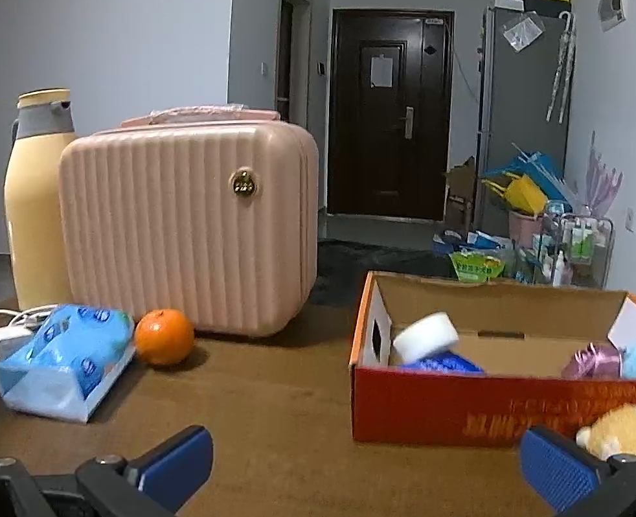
What's the depth of the pink suitcase at column 190, row 229 in this frame? Use centimeters.
Answer: roughly 50.7 cm
Estimate depth: the white roll at column 426, row 335. Use centimeters.
Answer: roughly 43.8 cm
Please tell me the depth of the blue tissue pack at column 67, row 358 as seen from the camera. Use centimeters.
Answer: roughly 38.2 cm
Which of these is closer to the viewer: the yellow bottle at column 37, row 203 or point column 475, row 133?
Answer: the yellow bottle at column 37, row 203
Give me the direct distance from the yellow bottle at column 37, row 203 to the pink suitcase at column 190, row 229. Use centimeters.
Answer: roughly 25.1 cm
How far into the scene is the orange cardboard box at column 526, row 410, counting from the camera? Use centimeters.
Answer: roughly 33.0 cm
